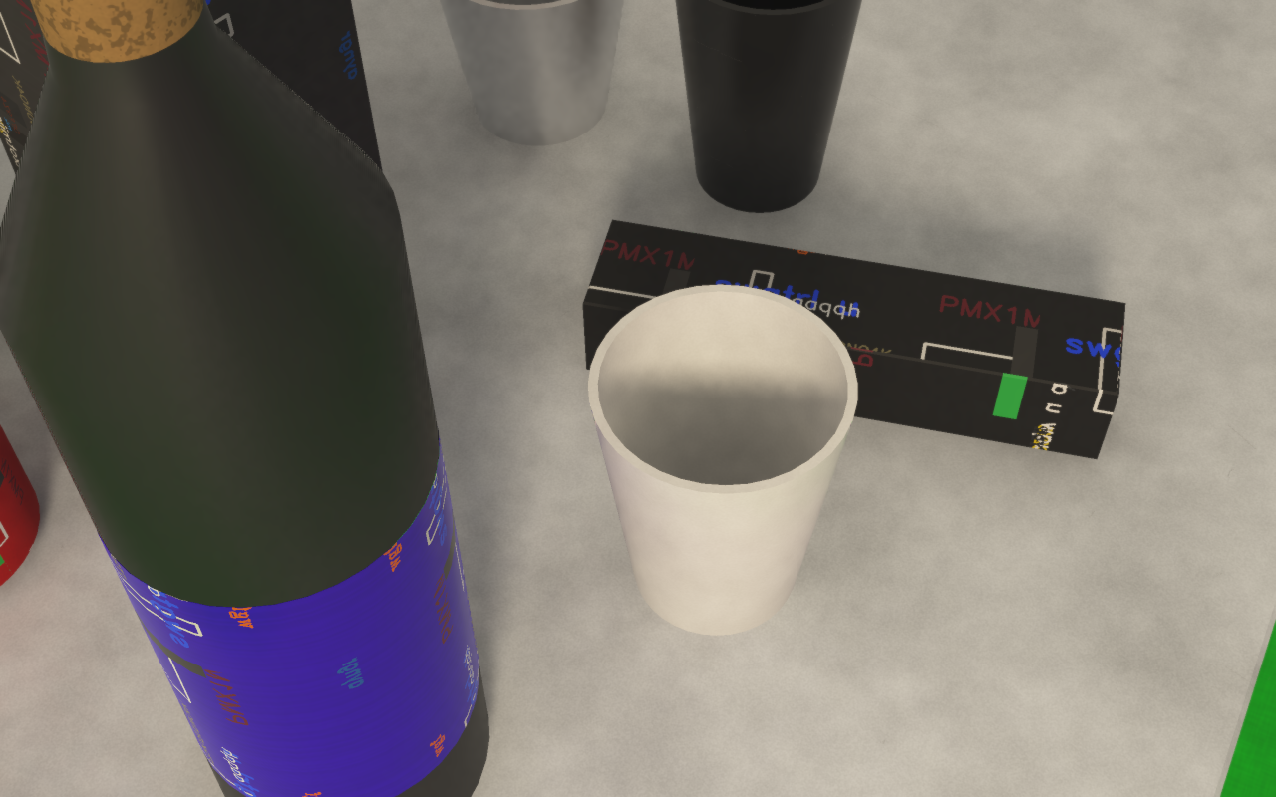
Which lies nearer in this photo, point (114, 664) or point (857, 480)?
point (114, 664)

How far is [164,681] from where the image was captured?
551mm

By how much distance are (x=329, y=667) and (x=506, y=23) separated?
1.046 ft

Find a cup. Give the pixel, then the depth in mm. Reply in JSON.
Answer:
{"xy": [720, 423], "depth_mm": 564}

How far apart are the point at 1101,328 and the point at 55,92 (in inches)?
15.64

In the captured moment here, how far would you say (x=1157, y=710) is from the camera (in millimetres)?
539

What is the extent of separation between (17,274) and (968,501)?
364 mm

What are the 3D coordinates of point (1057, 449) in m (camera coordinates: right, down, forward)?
(0.154, 0.019, 0.604)

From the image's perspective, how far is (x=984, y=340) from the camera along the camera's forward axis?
589mm

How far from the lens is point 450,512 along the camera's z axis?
43.7cm

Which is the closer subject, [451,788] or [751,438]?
[451,788]

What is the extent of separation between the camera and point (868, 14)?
0.767 metres

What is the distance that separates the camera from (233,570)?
375mm

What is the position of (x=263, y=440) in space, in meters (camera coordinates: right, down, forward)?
(-0.078, 0.009, 0.343)

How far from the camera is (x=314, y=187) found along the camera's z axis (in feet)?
1.087

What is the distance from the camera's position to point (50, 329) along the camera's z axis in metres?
0.328

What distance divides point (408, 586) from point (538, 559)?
0.166 metres

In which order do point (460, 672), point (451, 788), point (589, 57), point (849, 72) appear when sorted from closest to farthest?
point (460, 672), point (451, 788), point (589, 57), point (849, 72)
